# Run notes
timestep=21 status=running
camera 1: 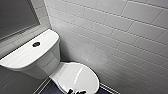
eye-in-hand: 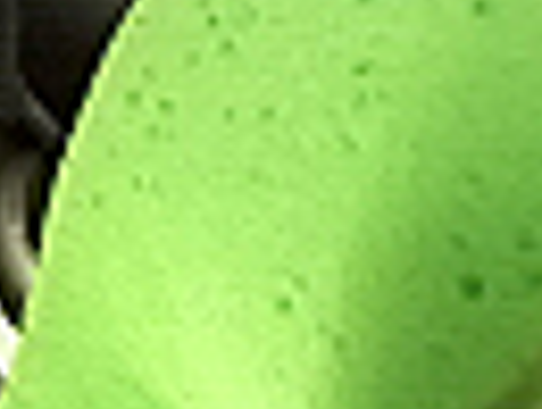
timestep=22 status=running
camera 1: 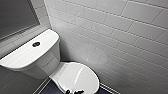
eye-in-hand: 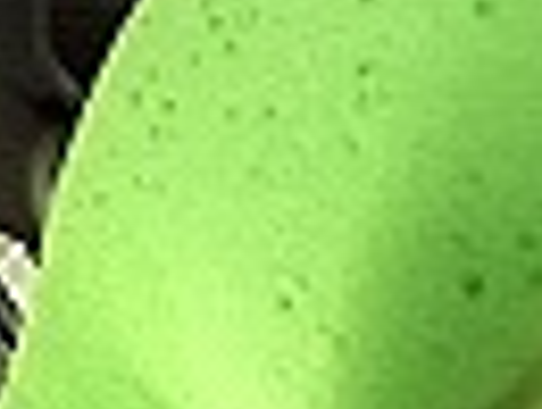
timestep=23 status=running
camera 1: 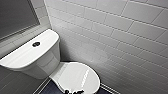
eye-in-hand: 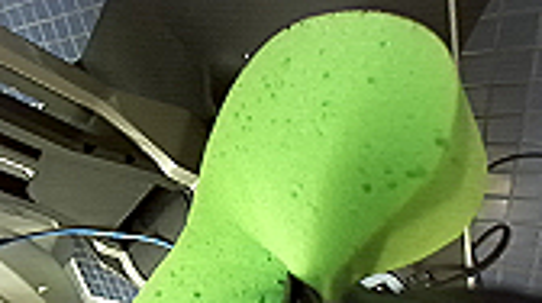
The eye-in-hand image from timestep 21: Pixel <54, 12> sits 28.2 centimeters from the camera.
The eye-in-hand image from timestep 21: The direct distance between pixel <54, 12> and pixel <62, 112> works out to 4.7 centimeters.
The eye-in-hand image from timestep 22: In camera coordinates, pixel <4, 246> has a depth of 22.9 centimeters.
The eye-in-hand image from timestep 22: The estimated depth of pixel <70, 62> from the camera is 27.2 centimeters.
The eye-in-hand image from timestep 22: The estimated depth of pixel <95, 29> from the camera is 28.5 centimeters.
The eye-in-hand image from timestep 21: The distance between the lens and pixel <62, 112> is 26.4 centimeters.
